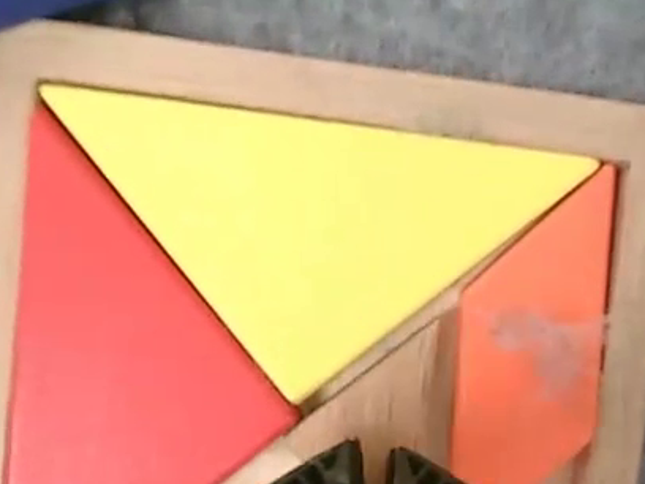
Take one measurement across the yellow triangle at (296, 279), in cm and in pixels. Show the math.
Actual span ≈ 4.8 cm
Edges: (281, 392), (319, 121)
Span in the image = √((319 − 281)² + (392 − 121)²) = 274 px
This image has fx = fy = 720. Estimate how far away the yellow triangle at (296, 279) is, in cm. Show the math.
Distance = focal length × actual span ÷ span in the image = 720 × 4.8 ÷ 274 = 12.6 cm
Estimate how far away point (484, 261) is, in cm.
12.8
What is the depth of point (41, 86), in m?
0.12
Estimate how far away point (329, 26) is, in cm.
13.0
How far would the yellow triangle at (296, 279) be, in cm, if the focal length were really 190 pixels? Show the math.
Distance = focal length × actual span ÷ span in the image = 190 × 4.8 ÷ 274 = 3.3 cm
